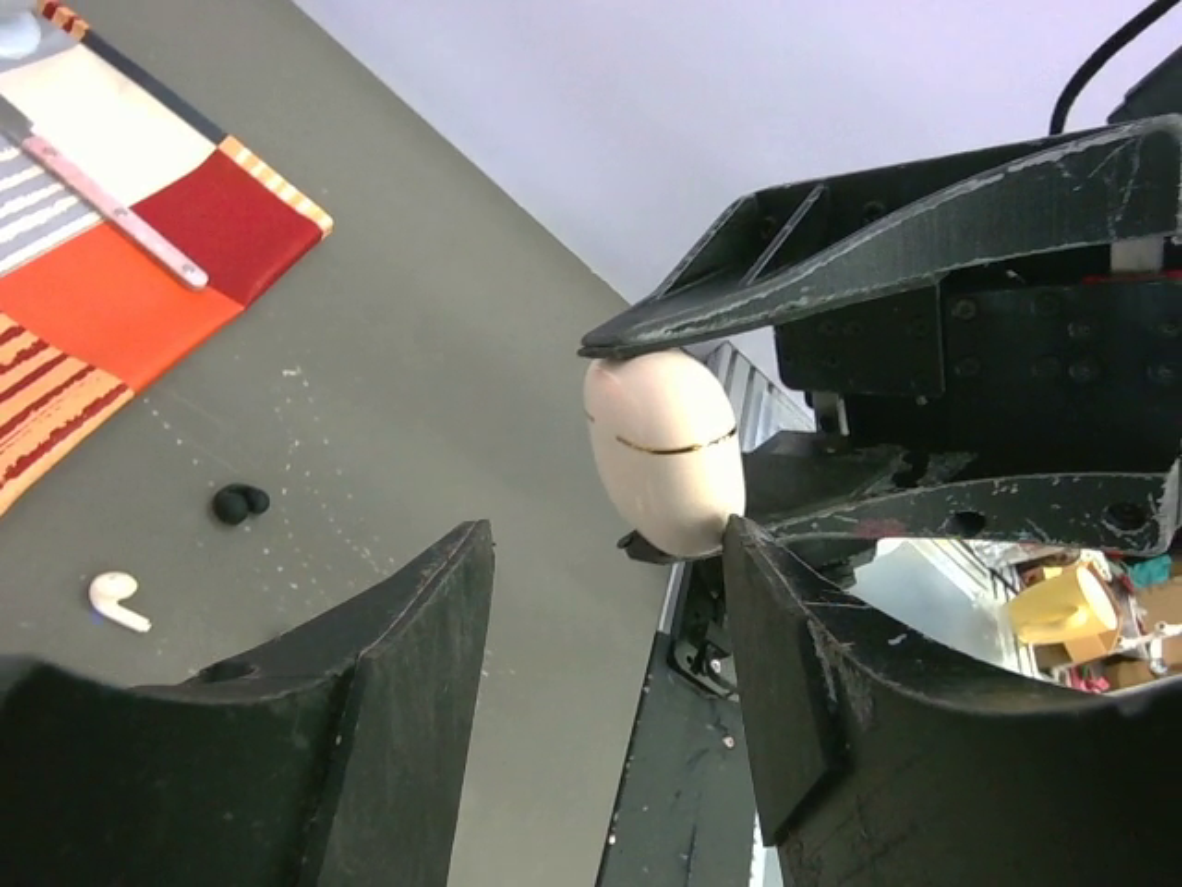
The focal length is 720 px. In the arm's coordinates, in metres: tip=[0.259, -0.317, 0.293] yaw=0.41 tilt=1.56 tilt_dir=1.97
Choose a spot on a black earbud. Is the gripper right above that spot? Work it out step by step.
Black earbud: pixel (241, 499)
Going straight down, the gripper lands at: (246, 797)
Offset right in the image: about -0.048 m
Offset up in the image: about 0.134 m
Image right, in the arm's axes = (cos(yaw), sin(yaw)) = (cos(0.41), sin(0.41)) = (0.917, 0.399)
Image up, in the arm's axes = (-sin(yaw), cos(yaw)) = (-0.399, 0.917)
Move = offset right * image right + offset up * image up = -0.048 * (0.917, 0.399) + 0.134 * (-0.399, 0.917) = (-0.097, 0.104) m
New position = tip + move = (0.259, -0.317) + (-0.097, 0.104) = (0.162, -0.213) m
Distance to move = sqrt((-0.097)^2 + 0.104^2) = 0.142 m
Lined up (within 0.02 m)? 0.142 >= 0.02, so no
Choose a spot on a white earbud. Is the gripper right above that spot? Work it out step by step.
White earbud: pixel (113, 586)
Going straight down, the gripper lands at: (246, 797)
Offset right in the image: about -0.085 m
Offset up in the image: about 0.073 m
Image right, in the arm's axes = (cos(yaw), sin(yaw)) = (cos(0.41), sin(0.41)) = (0.917, 0.399)
Image up, in the arm's axes = (-sin(yaw), cos(yaw)) = (-0.399, 0.917)
Move = offset right * image right + offset up * image up = -0.085 * (0.917, 0.399) + 0.073 * (-0.399, 0.917) = (-0.107, 0.033) m
New position = tip + move = (0.259, -0.317) + (-0.107, 0.033) = (0.152, -0.284) m
Distance to move = sqrt((-0.107)^2 + 0.033^2) = 0.112 m
Lined up (within 0.02 m)? 0.112 >= 0.02, so no
